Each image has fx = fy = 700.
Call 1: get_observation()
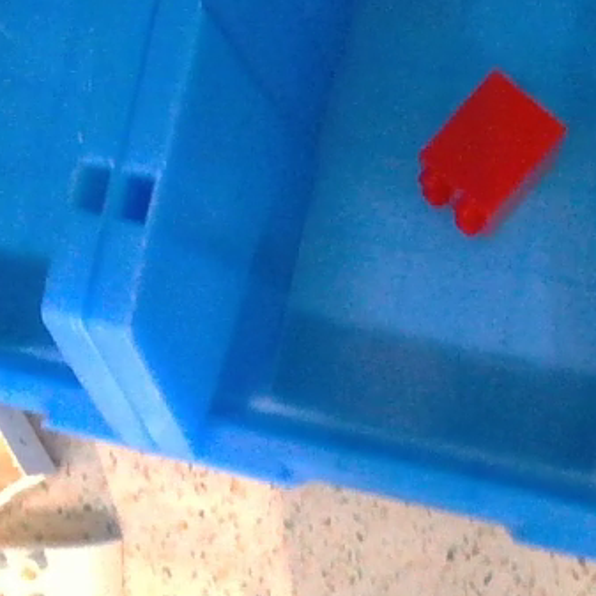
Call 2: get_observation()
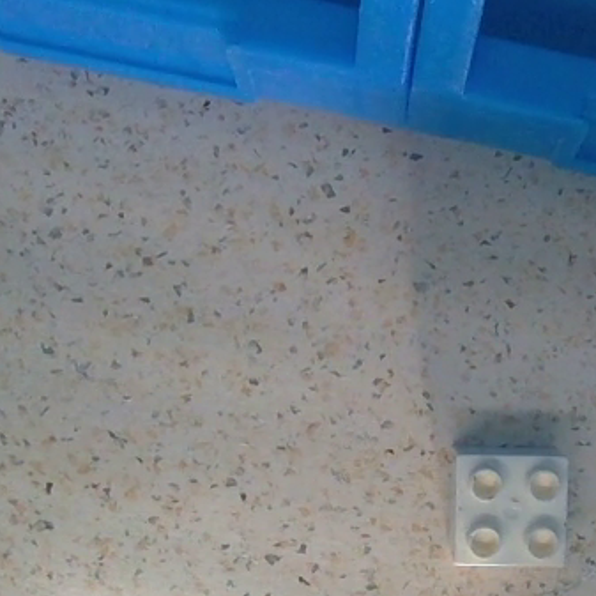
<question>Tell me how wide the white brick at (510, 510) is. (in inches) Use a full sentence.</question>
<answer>The breadth of the white brick at (510, 510) is about 1.3 inches.</answer>
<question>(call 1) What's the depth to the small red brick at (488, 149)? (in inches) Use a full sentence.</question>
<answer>Seen from the camera, the small red brick at (488, 149) lies at a depth of 8.9 inches.</answer>
